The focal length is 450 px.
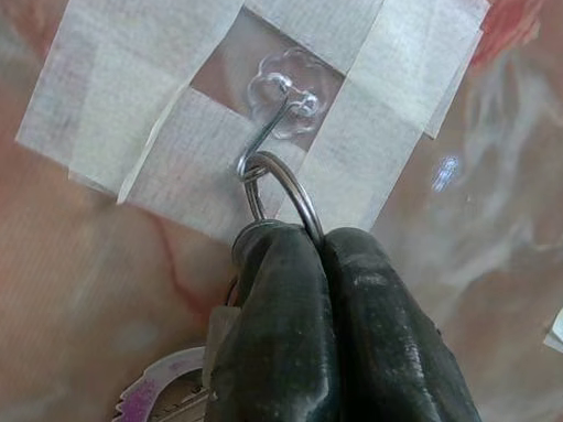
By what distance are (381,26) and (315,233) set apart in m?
0.06

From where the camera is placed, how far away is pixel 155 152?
0.11m

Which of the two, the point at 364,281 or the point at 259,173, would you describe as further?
the point at 259,173

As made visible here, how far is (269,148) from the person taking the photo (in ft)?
0.41

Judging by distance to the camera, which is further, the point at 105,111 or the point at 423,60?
the point at 423,60

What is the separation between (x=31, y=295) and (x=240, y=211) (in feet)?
0.19

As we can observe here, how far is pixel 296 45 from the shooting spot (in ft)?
0.38

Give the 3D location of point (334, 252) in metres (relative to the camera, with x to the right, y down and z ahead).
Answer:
(0.010, 0.008, 0.088)

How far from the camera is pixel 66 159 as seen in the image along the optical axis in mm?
106

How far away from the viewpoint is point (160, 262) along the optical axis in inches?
4.89

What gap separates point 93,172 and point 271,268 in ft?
0.20

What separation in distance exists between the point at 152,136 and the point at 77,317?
0.179ft

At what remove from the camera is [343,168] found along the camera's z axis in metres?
0.14

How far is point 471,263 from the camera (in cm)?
17.3

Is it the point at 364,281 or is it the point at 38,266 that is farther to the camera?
the point at 38,266

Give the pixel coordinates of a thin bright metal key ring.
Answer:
[287,184]

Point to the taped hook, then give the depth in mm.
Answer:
(274, 119), 122 mm

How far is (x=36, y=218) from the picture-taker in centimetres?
10.8

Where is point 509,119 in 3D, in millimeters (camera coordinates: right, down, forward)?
(79, -31, 155)

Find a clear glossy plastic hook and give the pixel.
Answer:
[282, 93]
